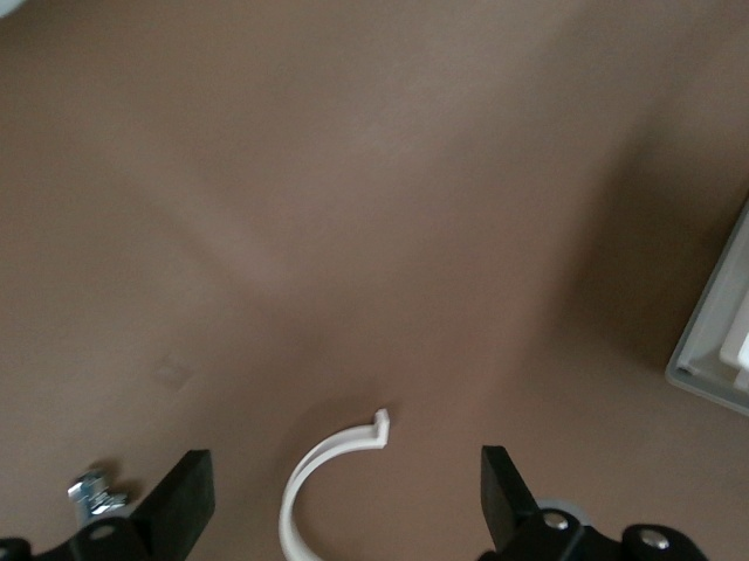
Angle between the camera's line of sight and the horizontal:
80°
